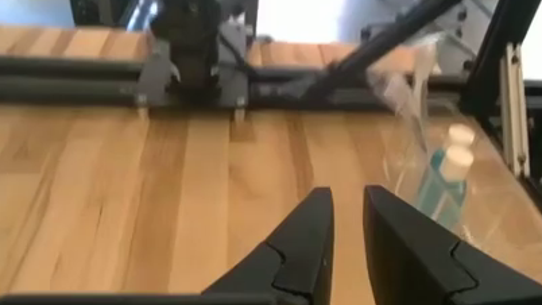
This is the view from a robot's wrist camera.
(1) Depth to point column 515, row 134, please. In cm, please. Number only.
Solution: 48.1
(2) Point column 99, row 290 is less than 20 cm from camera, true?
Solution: no
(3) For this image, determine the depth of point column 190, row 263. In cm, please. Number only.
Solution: 36.9
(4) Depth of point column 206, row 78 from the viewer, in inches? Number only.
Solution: 19.8
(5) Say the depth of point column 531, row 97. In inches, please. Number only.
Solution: 22.4
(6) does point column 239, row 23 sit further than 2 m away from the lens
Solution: no
